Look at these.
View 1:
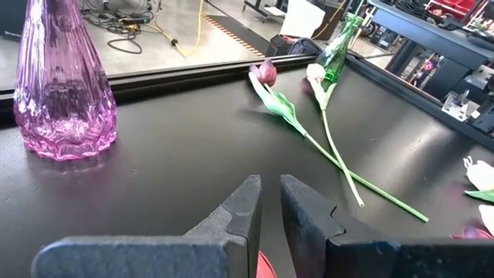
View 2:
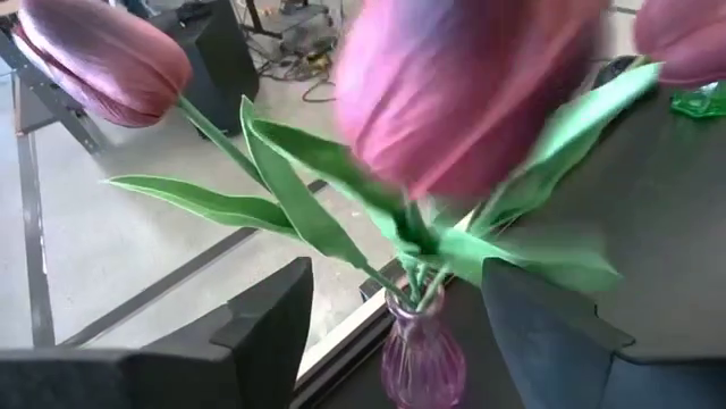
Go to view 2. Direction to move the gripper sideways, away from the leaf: right.
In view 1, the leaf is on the right.
